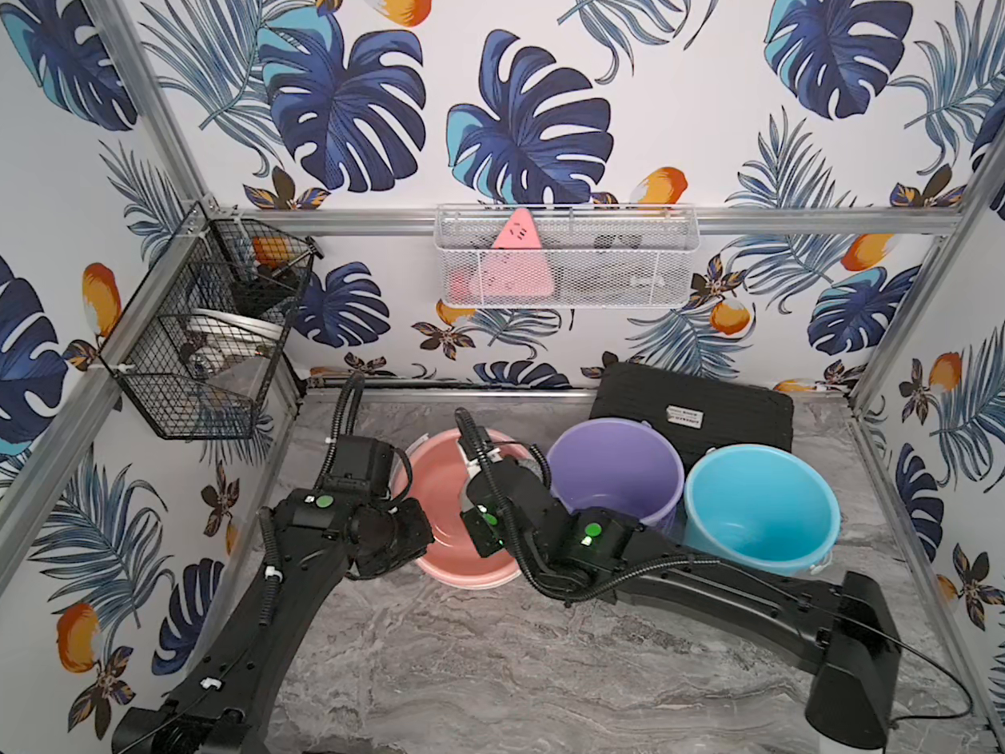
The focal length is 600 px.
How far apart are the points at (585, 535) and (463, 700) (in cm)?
43.4
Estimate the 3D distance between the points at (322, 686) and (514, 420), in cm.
59.3
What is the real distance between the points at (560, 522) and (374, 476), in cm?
21.3
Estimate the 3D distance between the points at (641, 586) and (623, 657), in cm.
42.5
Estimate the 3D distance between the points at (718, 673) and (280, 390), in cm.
97.7
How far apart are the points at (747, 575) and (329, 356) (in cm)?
102.2
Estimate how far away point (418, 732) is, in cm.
83.0
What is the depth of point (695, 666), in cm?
89.4
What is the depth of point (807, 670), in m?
0.47
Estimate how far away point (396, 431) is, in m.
1.18
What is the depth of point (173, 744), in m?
0.43
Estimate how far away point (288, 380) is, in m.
1.22
